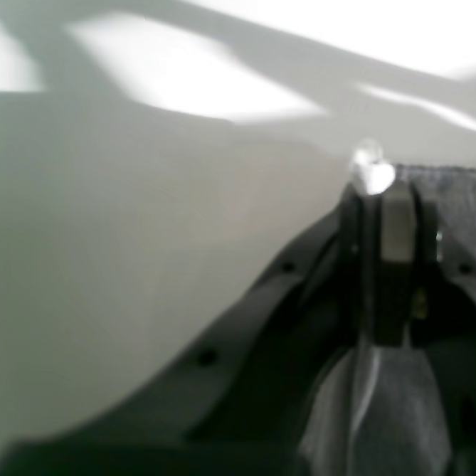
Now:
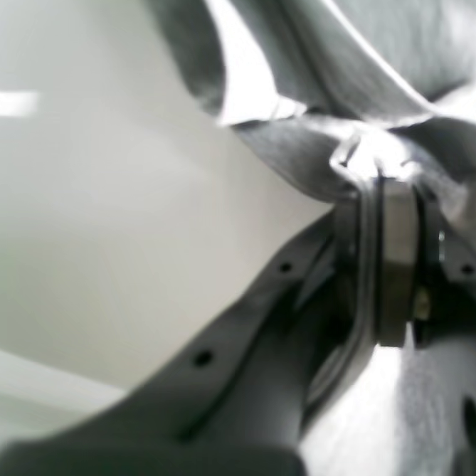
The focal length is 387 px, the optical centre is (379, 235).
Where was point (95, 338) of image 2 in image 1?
out of view
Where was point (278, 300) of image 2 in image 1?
on the gripper
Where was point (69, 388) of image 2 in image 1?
out of view
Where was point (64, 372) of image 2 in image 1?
out of view
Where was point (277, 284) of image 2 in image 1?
on the gripper
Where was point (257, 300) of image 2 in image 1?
on the gripper
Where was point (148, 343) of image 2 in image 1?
out of view
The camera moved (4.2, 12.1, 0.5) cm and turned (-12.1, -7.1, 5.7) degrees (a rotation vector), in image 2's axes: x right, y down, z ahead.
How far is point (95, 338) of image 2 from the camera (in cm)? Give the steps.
Same point in image 1: out of view, so can't triangulate
Depth by eye ≈ 16.4 cm
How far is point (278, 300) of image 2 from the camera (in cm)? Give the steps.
Same point in image 1: it moves with the camera, so can't triangulate
Depth by eye ≈ 7.5 cm
